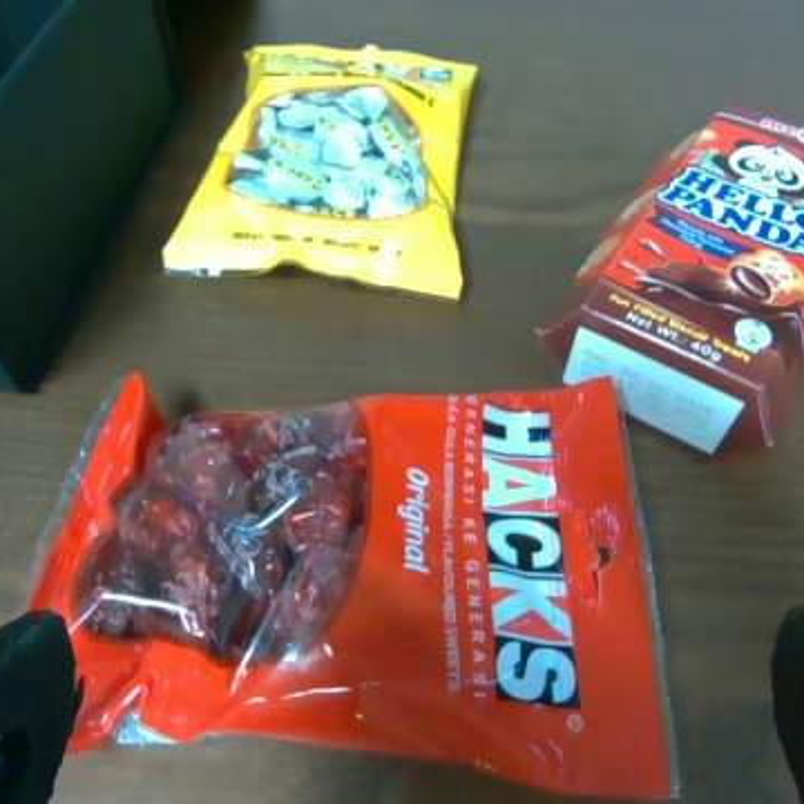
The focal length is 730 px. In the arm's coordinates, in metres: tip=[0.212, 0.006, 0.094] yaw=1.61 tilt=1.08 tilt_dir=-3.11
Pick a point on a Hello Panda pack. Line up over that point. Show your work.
Hello Panda pack: at (715, 266)
Going straight down, the gripper lands at: (404, 797)
Error right in the image ≈ 0.098 m
Error up in the image ≈ 0.148 m
Image right, in the arm's axes = (cos(yaw), sin(yaw)) = (cos(1.61), sin(1.61)) = (-0.039, 0.999)
Image up, in the arm's axes = (-sin(yaw), cos(yaw)) = (-0.999, -0.039)
Move = error right · image right + error up · image up = 0.098 · (-0.039, 0.999) + 0.148 · (-0.999, -0.039) = (-0.152, 0.092) m
Target = tip + move = (0.212, 0.006) + (-0.152, 0.092) = (0.060, 0.098) m
Distance to move = √((-0.152)² + 0.092²) = 0.178 m
Lined up already (within 0.02 m)? 0.178 ≥ 0.02, so no
